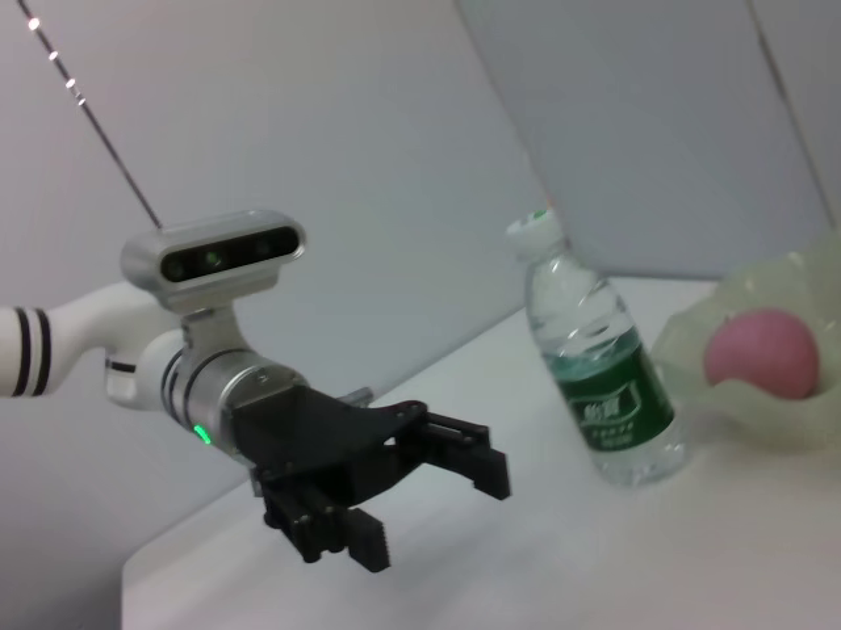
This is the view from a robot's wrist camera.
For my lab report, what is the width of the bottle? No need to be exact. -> I'd say 57 millimetres.
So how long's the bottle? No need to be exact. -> Somewhere around 179 millimetres.
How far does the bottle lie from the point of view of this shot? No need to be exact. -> 466 millimetres or so.
